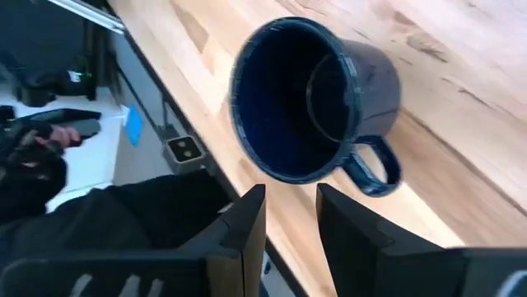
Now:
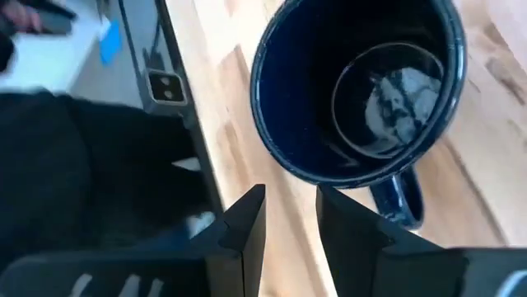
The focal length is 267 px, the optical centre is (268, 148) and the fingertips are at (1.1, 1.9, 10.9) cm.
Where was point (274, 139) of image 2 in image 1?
[264, 161]
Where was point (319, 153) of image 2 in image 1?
[306, 155]
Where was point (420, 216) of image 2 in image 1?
[398, 179]
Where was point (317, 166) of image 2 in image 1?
[304, 167]
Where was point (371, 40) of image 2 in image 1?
[313, 60]
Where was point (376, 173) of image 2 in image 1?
[335, 156]
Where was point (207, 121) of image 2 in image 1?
[225, 164]
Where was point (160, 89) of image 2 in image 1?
[180, 152]
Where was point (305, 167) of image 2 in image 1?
[294, 173]
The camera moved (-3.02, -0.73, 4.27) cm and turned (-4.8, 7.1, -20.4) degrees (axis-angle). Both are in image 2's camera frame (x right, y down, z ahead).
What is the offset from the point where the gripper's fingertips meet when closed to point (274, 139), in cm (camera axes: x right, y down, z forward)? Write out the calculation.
Match in image 1: (264, 161)
Lens distortion: small
Corrected for the turn = (264, 161) rotated by (4.8, -7.1, 20.4) degrees = (231, 131)
Parallax in x = 231 - 274 = -43 px
Pixels from centre = 231 - 268 = -37 px
Depth = (focal length * move right - pixels from centre * move ahead) / parallax = (267 * (-3.02) - (-37) * 4.27) / (-43) = (-806.34 - (-157.99)) / (-43) = -648.35 / (-43) = 15.1 cm
Right of the camera = (x - centre x) * depth / focal length = (274 - 268) * 15.1 / 267 = 0.3 cm
Down from the camera = (y - centre y) * depth / focal length = (139 - 148) * 15.1 / 267 = -0.5 cm
Offset = (right, down, depth) - fingertips = (0.3, -0.5, 15.1) - (1.1, 1.9, 10.9) = (-0.8, -2.4, 4.2) cm
Is that point where the fingertips would close? no
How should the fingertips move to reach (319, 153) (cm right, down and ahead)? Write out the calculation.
Match in image 1: (306, 155)
Lens distortion: small
Corrected for the turn = (306, 155) rotated by (4.8, -7.1, 20.4) degrees = (272, 140)
Parallax in x = 272 - 319 = -47 px
Pixels from centre = 272 - 268 = 4 px
Depth = (focal length * move right - pixels from centre * move ahead) / parallax = (267 * (-3.02) - 4 * 4.27) / (-47) = (-806.34 - 17.08) / (-47) = -823.42 / (-47) = 17.5 cm
Right of the camera = (x - centre x) * depth / focal length = (319 - 268) * 17.5 / 267 = 3.3 cm
Down from the camera = (y - centre y) * depth / focal length = (153 - 148) * 17.5 / 267 = 0.3 cm
Offset = (right, down, depth) - fingertips = (3.3, 0.3, 17.5) - (1.1, 1.9, 10.9) = (2.2, -1.6, 6.6) cm
Is that point where the fingertips would close? no
